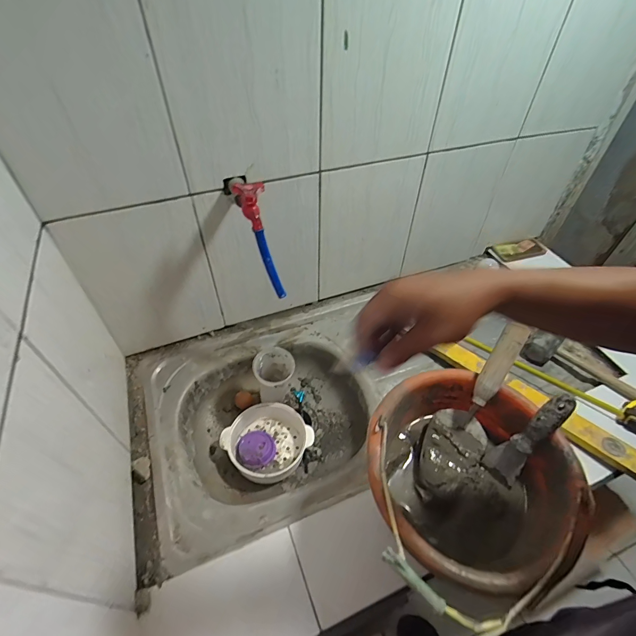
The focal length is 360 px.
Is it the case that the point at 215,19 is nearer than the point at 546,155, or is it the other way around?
the point at 215,19

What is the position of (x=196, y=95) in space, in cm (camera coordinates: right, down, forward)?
(-18.5, -33.8, 55.1)

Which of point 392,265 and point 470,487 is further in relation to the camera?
point 392,265

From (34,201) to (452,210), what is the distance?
96.0 cm

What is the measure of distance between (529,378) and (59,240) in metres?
0.988

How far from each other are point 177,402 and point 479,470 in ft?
2.009

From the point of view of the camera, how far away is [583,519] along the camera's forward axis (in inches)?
16.92

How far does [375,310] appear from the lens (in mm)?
299

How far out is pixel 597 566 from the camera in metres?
1.149

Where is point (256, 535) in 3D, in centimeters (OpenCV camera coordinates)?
(-10.4, 37.0, 61.4)

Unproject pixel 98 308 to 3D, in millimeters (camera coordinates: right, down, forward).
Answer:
(-446, -20, 735)

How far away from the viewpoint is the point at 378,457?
487 millimetres

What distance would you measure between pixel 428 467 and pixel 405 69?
26.02 inches

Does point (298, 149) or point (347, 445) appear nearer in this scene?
point (298, 149)

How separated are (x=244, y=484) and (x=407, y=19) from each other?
90.4 centimetres

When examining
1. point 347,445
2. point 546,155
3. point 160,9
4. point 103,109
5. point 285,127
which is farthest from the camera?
point 546,155

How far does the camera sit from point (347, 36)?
56.7 centimetres

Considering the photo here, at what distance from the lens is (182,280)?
783mm

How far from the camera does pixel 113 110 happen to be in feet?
1.738

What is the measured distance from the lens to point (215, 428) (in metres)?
0.865

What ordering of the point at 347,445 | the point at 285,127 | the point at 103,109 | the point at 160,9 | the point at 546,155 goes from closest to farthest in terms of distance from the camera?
the point at 160,9, the point at 103,109, the point at 285,127, the point at 347,445, the point at 546,155

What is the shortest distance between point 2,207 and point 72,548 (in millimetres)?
435

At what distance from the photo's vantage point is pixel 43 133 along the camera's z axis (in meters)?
0.516
